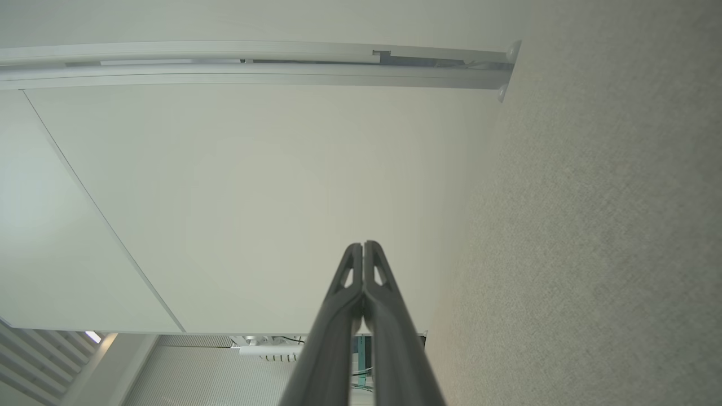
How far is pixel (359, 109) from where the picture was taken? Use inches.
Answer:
Approx. 21.3 in
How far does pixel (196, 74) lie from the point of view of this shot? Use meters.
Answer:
Approx. 0.491 m
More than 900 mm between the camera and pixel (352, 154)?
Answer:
No
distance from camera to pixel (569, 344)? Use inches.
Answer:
Approx. 7.2 in
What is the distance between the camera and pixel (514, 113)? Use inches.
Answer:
Approx. 11.6 in
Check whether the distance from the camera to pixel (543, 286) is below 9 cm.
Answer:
No
